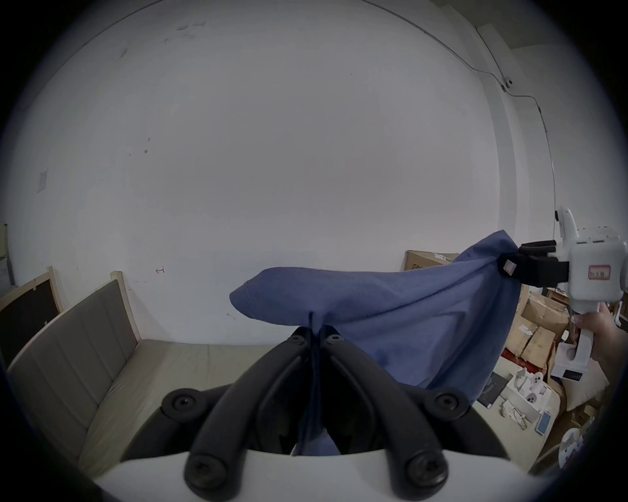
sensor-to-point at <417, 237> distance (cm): 97.6
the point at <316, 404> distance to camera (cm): 8.0
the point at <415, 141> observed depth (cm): 84.0
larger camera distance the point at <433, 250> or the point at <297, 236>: point at <433, 250>
